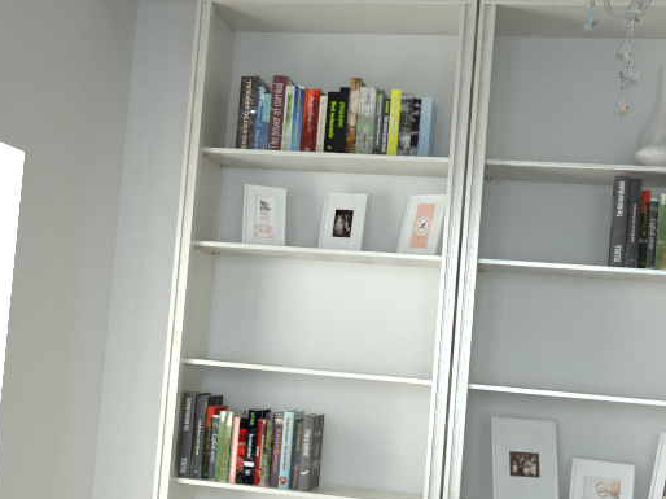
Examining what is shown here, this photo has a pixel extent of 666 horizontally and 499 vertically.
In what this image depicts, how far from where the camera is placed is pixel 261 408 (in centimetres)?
403

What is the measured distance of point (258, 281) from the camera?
4.24m

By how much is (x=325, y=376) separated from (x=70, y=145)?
1221mm

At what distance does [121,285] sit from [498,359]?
4.71ft

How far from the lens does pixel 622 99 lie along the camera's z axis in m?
1.87

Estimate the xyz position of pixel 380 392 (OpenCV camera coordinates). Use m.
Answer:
(0.17, 0.51, 4.12)

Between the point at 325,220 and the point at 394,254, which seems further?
the point at 325,220

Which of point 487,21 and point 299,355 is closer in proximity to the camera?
point 487,21

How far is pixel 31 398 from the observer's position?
3729 millimetres

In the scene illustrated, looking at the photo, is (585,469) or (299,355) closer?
(585,469)

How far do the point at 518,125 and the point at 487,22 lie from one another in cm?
47

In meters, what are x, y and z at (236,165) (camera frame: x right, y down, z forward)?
(-0.36, -0.31, 4.24)

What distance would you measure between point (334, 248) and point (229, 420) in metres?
0.71

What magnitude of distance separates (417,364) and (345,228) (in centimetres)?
55

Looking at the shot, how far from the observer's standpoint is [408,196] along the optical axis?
4.17 m

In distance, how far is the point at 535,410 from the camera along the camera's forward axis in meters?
4.01

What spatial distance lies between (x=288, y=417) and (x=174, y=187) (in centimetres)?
104

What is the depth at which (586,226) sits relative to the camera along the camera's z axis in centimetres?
404

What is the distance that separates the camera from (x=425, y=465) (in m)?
4.06

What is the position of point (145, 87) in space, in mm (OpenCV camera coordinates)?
(-720, -622, 4402)

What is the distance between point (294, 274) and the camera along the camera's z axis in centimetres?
422
